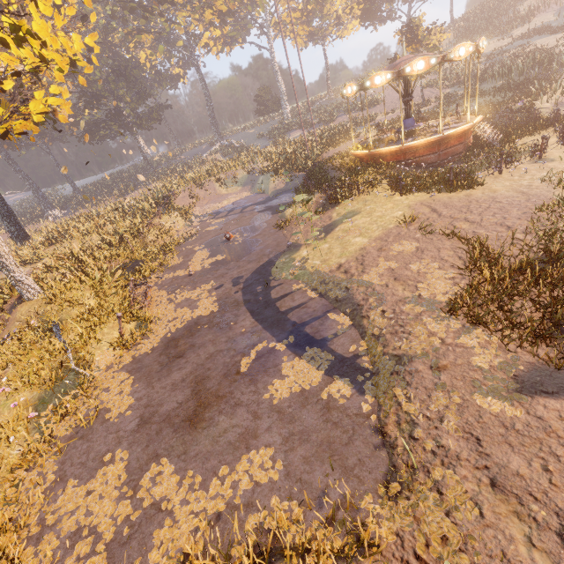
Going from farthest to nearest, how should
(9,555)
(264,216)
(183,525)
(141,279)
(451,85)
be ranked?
(451,85), (264,216), (141,279), (9,555), (183,525)

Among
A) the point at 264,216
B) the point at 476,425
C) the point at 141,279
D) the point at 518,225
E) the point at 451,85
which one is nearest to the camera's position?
the point at 476,425

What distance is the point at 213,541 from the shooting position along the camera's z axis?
430 cm

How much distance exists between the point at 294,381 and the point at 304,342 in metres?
1.23

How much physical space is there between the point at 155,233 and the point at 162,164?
43.5 metres

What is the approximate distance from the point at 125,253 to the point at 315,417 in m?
16.3

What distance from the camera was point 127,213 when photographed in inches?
1000

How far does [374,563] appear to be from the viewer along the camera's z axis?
3570mm

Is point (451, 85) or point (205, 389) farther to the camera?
point (451, 85)

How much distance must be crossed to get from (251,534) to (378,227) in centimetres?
979

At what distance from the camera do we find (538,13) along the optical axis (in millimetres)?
37219

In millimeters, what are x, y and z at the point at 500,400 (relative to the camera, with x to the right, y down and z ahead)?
(3370, 1824, 4340)

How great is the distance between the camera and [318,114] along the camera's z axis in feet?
144

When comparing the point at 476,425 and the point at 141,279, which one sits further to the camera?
the point at 141,279

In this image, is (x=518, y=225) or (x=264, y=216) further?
(x=264, y=216)

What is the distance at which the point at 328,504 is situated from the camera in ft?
14.0

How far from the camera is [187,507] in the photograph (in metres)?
4.81

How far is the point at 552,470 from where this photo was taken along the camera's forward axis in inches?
138

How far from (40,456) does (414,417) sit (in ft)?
27.5

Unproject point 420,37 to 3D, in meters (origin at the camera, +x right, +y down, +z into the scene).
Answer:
(12.80, -22.56, 26.02)

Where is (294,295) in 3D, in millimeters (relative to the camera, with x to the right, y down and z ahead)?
(428, 458, 9445)

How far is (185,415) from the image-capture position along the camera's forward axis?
6488 mm

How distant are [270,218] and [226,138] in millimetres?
48735
